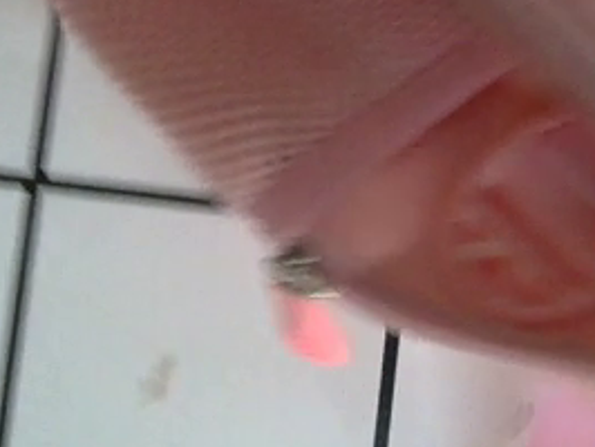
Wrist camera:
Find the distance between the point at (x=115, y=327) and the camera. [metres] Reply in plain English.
Seen from the camera, the point at (x=115, y=327) lies at a depth of 0.237 metres.
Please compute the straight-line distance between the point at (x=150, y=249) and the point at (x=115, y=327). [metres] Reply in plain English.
Straight-line distance, the point at (x=150, y=249) to the point at (x=115, y=327): 0.022 metres.
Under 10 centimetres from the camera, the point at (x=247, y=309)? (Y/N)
N
